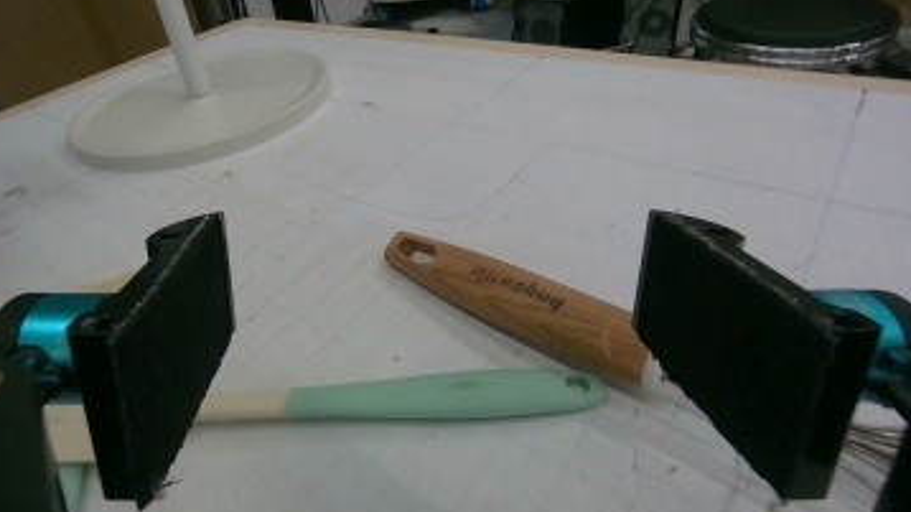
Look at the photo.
The longest measurement of the mint-green utensil handle at (477, 396) is around 105 mm.
The width of the mint-green utensil handle at (477, 396) is 14 mm.
From where the picture was taken, the mint-green utensil handle at (477, 396) is about 179 mm away.
